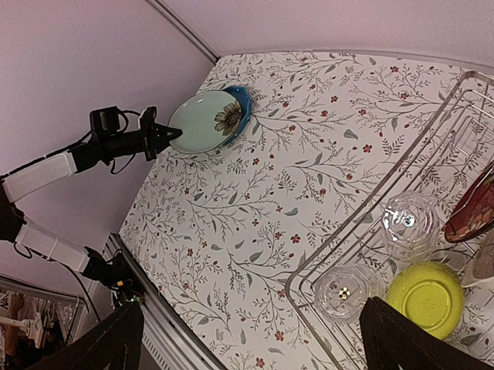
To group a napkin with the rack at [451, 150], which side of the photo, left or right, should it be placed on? Right.
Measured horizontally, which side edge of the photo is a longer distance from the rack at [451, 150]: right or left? Left.
